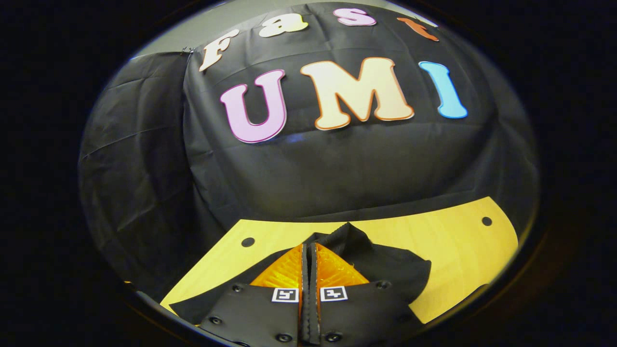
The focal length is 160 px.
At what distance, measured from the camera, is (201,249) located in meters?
0.711

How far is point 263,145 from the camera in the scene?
1.874ft

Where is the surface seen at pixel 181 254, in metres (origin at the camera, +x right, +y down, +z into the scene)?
(-0.653, 0.395, 0.575)

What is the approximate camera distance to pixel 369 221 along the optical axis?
0.470 m

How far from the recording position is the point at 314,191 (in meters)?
0.604

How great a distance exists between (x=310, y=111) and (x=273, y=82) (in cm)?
20.0

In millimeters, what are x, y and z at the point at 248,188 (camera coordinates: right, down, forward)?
(-243, -1, 669)

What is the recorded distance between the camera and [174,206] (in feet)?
1.971

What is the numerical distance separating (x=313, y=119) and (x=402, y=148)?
32.8cm

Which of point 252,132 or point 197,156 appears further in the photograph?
point 197,156

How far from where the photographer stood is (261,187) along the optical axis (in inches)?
25.59

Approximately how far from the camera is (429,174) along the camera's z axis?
0.468m

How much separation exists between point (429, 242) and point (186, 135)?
1.099 m

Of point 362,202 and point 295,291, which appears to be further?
point 362,202

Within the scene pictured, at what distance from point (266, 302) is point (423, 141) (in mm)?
626

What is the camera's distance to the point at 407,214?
0.553 meters

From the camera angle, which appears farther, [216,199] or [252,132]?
[216,199]
